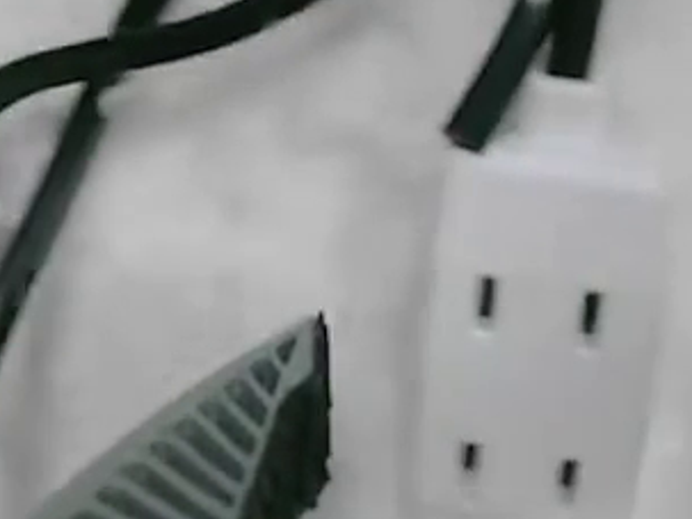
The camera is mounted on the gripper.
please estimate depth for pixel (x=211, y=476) Roughly 10.1 centimeters.
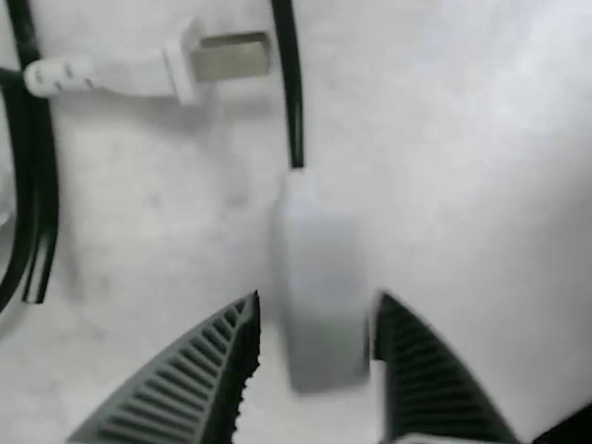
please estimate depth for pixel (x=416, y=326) Roughly 11.0 centimeters.
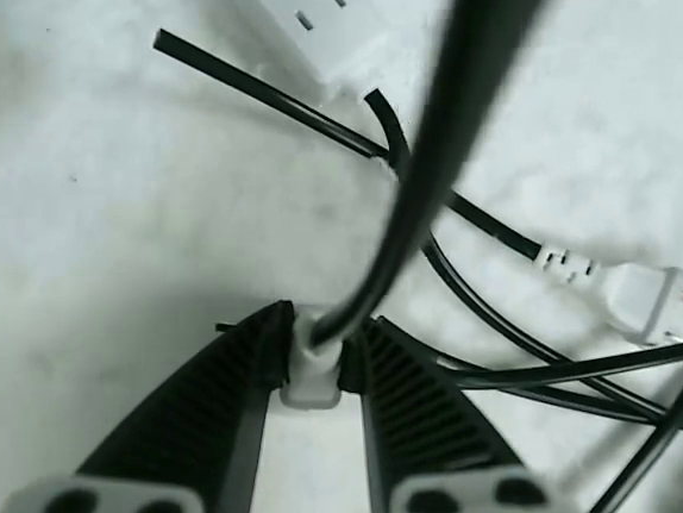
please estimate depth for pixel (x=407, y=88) Roughly 16.3 centimeters.
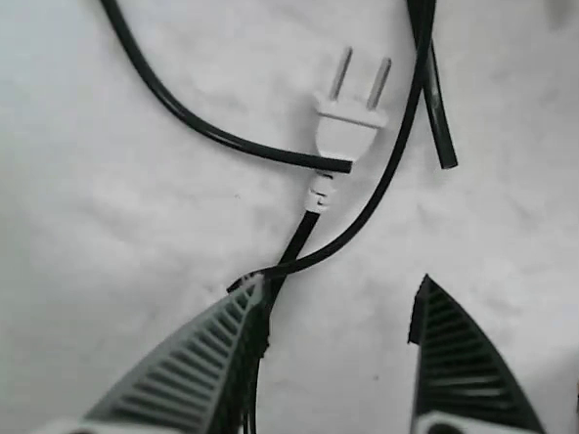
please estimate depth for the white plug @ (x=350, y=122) Roughly 13.5 centimeters.
